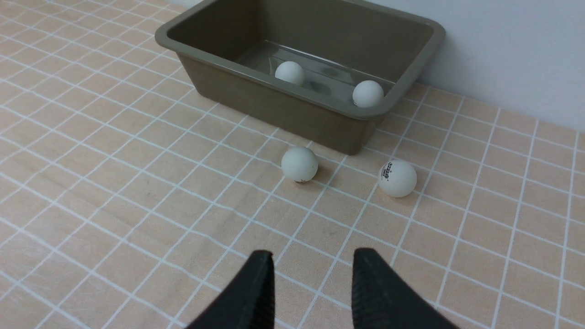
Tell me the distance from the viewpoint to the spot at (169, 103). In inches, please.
22 in

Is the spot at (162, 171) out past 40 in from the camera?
no

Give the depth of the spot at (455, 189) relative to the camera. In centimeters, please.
46 cm

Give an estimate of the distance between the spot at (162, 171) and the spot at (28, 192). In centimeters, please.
14 cm

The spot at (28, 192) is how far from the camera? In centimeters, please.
44 cm

